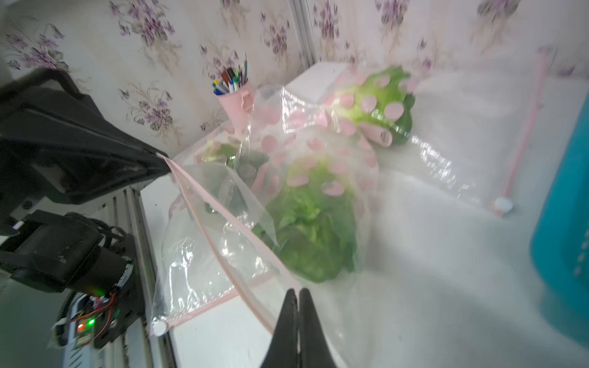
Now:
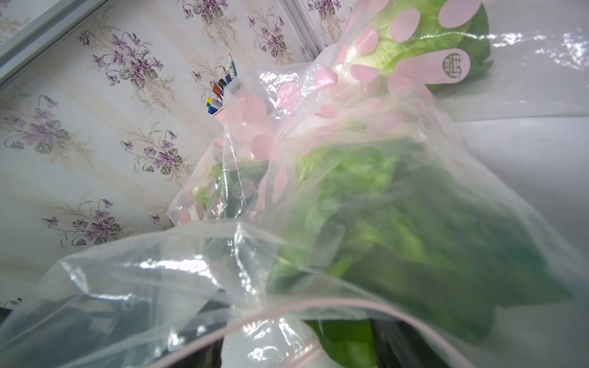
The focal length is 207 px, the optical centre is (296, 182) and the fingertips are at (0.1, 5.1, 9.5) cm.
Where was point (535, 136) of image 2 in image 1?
[408, 189]
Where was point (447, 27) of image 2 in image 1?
[386, 116]
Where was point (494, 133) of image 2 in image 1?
[395, 179]
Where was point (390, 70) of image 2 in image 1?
[355, 123]
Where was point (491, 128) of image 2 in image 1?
[395, 176]
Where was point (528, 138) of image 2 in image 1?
[406, 187]
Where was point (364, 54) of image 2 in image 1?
[344, 106]
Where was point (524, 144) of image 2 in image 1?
[404, 190]
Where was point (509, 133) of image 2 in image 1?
[401, 182]
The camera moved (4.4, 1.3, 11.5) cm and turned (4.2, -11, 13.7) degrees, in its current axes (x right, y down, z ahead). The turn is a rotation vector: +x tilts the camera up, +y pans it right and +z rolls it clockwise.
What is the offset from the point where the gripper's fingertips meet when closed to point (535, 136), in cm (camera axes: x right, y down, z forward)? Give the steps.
In image 1: (408, 189)
Lens distortion: small
With the camera's turn undone = (408, 189) rotated by (-4.2, 11, -13.7) degrees = (466, 170)
Disparity in x = 466 - 535 = -69 px
Pixels from centre = 466 - 296 = 170 px
Depth = (focal length * move right - pixels from centre * move ahead) / disparity = (207 * 4.4 - 170 * 11.5) / (-69) = (910.8 - 1955) / (-69) = -1044.2 / (-69) = 15.1 cm
Right of the camera: about 17.5 cm
Down from the camera: about -3.2 cm
Offset = (right, down, depth) - fingertips = (17.5, -3.2, 15.1) - (0.1, 5.1, 9.5) = (17.4, -8.3, 5.6) cm
Between the fingers? no
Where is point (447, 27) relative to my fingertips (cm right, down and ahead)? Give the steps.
In image 1: (386, 116)
Lens distortion: small
With the camera's turn undone = (386, 116) rotated by (-4.2, 11, -13.7) degrees = (416, 101)
Disparity in y = 101 - 27 = 74 px
Pixels from centre = 101 - 182 = -81 px
Depth = (focal length * move down - pixels from centre * move ahead) / disparity = (207 * 1.3 - (-81) * 11.5) / 74 = (269.1 - (-931.5)) / 74 = 1200.6 / 74 = 16.2 cm
Right of the camera: about 11.8 cm
Down from the camera: about -11.4 cm
Offset = (right, down, depth) - fingertips = (11.8, -11.4, 16.2) - (0.1, 5.1, 9.5) = (11.7, -16.5, 6.7) cm
Between the fingers? no
